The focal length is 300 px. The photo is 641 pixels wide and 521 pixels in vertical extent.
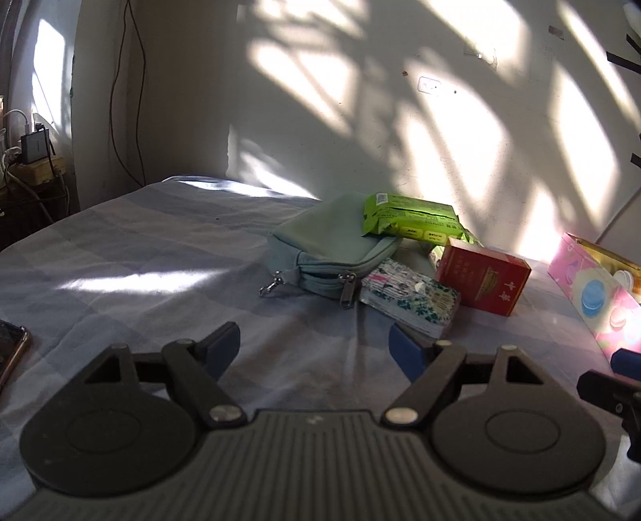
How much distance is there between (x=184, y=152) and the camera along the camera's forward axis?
514 millimetres

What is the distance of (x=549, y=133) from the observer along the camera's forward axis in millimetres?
327

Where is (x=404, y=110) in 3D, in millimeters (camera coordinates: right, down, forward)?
(136, -217, 388)

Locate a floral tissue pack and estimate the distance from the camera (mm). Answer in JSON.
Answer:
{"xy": [413, 298], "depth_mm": 222}

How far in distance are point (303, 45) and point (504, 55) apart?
12.18 inches

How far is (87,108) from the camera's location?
15.62 inches

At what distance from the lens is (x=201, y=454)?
0.04m

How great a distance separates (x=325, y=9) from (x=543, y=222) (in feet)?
1.61

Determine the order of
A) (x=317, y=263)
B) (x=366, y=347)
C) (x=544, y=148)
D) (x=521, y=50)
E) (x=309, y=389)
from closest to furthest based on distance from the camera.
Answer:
(x=309, y=389) < (x=366, y=347) < (x=317, y=263) < (x=521, y=50) < (x=544, y=148)

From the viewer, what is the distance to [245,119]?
1.501ft

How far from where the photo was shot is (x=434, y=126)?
1.271 ft

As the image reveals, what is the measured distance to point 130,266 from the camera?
0.809ft

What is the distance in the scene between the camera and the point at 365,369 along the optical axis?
0.606 ft

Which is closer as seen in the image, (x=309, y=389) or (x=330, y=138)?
(x=309, y=389)

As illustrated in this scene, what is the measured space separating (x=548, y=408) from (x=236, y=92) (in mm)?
534

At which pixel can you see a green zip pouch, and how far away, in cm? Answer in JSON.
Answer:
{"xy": [329, 244], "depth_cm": 27.7}

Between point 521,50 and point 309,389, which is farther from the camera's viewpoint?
point 521,50

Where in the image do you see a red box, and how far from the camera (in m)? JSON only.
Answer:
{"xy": [485, 278], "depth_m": 0.247}

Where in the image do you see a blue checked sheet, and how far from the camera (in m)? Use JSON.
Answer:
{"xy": [160, 256], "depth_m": 0.269}

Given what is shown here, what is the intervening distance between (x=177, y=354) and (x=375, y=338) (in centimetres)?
15.6

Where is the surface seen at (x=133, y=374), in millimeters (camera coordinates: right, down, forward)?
(-52, 34, 71)

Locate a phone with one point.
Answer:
(10, 349)

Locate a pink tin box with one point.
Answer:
(593, 280)
